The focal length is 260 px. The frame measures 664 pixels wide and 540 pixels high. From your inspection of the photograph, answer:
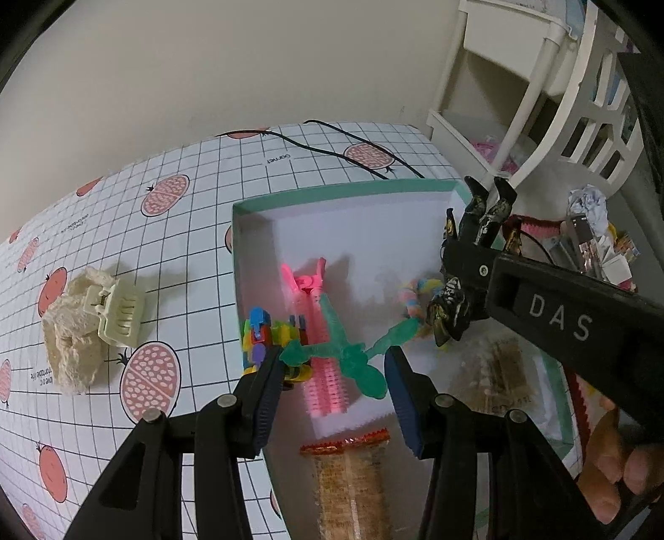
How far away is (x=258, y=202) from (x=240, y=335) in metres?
0.120

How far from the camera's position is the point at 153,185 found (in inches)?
10.50

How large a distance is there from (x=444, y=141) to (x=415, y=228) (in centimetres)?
30.7

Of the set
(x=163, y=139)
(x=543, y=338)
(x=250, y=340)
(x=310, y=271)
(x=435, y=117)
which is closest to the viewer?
(x=543, y=338)

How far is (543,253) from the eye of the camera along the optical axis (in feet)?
0.861

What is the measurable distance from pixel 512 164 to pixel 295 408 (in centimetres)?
52.7

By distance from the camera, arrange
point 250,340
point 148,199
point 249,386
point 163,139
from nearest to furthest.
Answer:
point 249,386
point 250,340
point 148,199
point 163,139

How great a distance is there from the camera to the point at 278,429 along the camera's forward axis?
5.67 inches

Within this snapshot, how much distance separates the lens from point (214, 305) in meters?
0.191

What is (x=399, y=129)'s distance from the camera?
368 millimetres

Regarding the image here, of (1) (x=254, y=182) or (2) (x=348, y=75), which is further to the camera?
(2) (x=348, y=75)

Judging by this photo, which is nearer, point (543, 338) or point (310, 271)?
point (543, 338)

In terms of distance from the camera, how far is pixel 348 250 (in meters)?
0.221

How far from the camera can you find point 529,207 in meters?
0.267

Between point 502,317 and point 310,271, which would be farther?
point 310,271

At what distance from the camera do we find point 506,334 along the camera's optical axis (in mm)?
159

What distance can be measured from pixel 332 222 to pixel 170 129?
35.9cm

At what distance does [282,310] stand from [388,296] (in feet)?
0.271

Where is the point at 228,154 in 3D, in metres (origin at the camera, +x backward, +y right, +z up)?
(-0.300, -0.137, 0.155)

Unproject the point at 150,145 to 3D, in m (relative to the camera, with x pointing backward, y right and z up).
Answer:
(-0.340, -0.324, 0.230)

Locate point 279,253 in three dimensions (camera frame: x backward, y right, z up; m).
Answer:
(-0.216, -0.044, 0.014)

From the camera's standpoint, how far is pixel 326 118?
417 mm

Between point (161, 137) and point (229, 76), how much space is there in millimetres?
160
